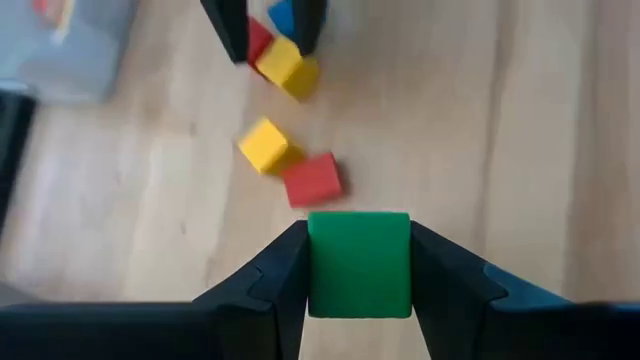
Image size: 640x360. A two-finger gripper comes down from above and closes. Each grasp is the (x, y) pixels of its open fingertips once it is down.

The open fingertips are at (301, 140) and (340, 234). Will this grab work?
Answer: No

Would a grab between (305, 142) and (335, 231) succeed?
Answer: No

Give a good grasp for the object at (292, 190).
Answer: [[289, 227], [350, 141]]

